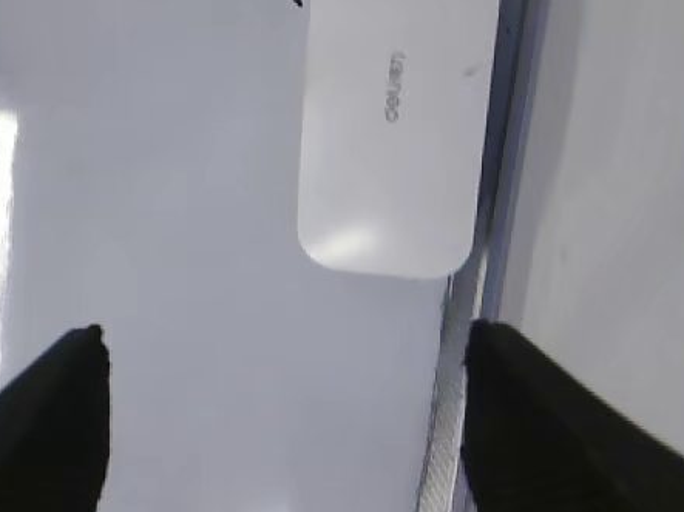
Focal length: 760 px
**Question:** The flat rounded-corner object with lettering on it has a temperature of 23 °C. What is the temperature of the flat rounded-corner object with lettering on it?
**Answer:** 23 °C

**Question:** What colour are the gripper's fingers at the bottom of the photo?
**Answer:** Black

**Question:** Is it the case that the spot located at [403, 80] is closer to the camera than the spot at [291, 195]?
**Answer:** yep

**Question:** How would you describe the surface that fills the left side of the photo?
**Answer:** A smooth, pale grey surface

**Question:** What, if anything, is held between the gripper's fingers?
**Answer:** Nothing

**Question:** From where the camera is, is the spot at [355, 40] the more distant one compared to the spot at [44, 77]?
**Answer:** nope

